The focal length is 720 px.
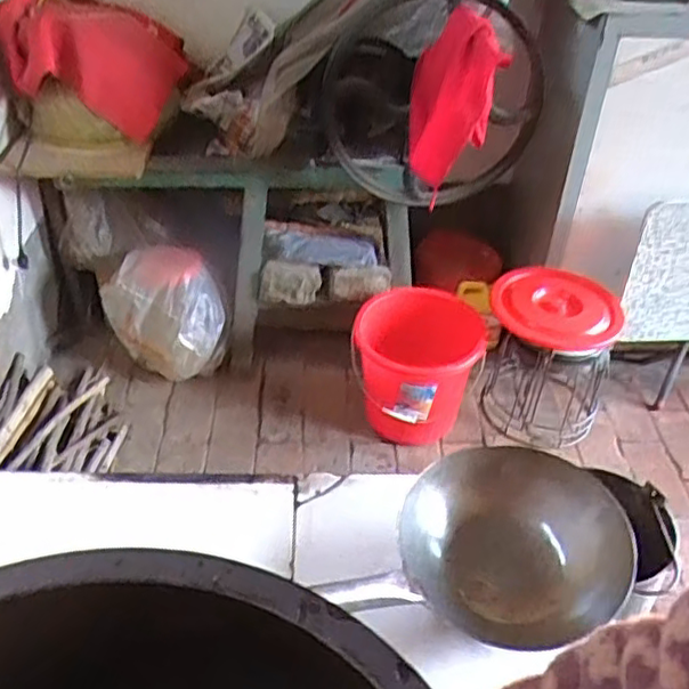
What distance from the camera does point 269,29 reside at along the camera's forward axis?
5.435 feet

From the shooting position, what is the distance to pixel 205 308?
1691 millimetres

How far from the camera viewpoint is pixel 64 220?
1.742 m

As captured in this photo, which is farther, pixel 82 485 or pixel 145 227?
pixel 145 227

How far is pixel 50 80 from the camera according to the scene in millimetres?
1454

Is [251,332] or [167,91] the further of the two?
[251,332]

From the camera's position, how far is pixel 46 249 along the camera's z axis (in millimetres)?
1761

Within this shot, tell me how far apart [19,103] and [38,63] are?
115 mm

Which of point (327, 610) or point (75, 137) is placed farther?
point (75, 137)

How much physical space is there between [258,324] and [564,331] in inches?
27.94

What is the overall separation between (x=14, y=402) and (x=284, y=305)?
0.627 metres

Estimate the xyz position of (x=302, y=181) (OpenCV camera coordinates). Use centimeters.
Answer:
(-9.6, -37.6, 166.3)

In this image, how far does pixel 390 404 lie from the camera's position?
61.89 inches

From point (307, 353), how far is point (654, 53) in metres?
0.971

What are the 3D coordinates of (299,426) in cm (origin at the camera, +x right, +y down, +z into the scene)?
(-10.3, 18.7, 164.7)

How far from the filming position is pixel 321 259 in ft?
5.665

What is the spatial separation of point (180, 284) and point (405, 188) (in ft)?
1.842

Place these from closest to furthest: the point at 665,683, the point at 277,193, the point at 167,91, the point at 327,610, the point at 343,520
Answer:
the point at 665,683
the point at 327,610
the point at 343,520
the point at 167,91
the point at 277,193

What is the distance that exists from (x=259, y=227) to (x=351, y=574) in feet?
3.658

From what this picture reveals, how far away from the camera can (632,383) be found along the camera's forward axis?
1.722 metres

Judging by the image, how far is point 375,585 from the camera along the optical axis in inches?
23.22

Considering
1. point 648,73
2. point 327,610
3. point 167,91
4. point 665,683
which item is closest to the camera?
point 665,683

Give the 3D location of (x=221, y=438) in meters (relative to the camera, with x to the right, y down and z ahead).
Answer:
(-0.281, 0.216, 1.650)
